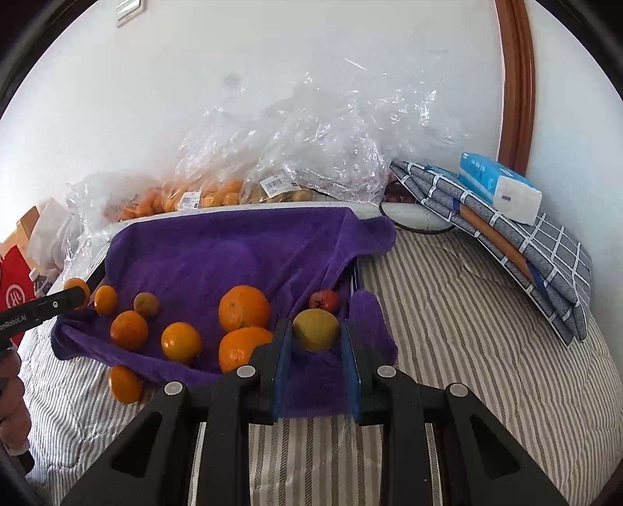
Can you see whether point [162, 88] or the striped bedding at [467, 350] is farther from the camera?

Point [162, 88] is further away.

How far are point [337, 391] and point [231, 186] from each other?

Roughly 34.3 cm in a straight line.

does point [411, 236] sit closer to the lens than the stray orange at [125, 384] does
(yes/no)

no

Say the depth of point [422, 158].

Maybe 24.7 cm.

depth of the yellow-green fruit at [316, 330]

The camera is 11.6 cm from the yellow-green fruit at [316, 330].

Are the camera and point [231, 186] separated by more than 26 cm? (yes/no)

yes

